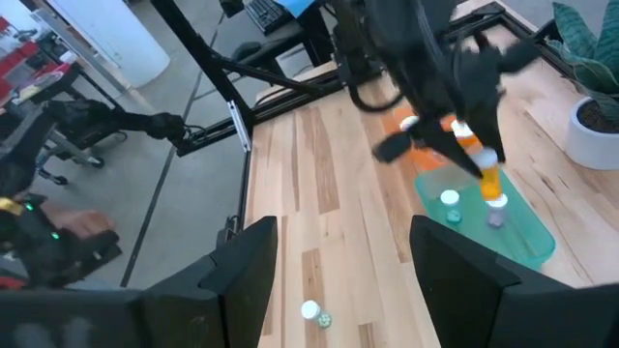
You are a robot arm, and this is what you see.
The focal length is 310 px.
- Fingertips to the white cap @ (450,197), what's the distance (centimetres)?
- 43.3 centimetres
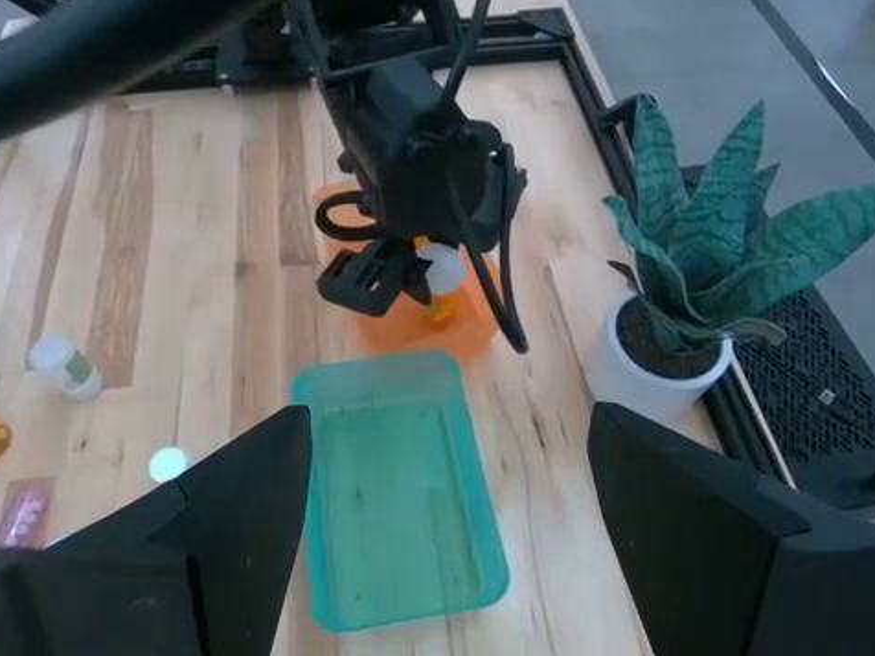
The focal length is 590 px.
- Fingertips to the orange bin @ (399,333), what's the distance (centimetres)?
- 43.6 centimetres
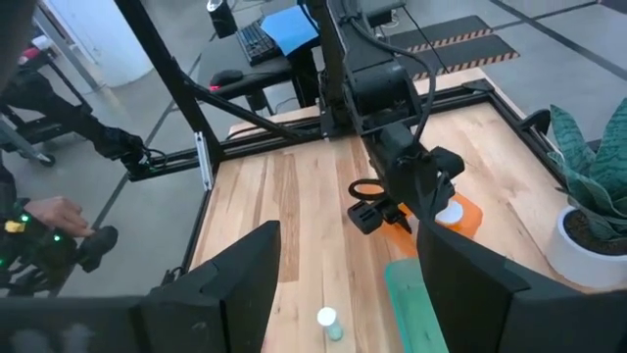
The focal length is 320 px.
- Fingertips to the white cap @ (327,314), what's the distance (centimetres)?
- 37.1 centimetres
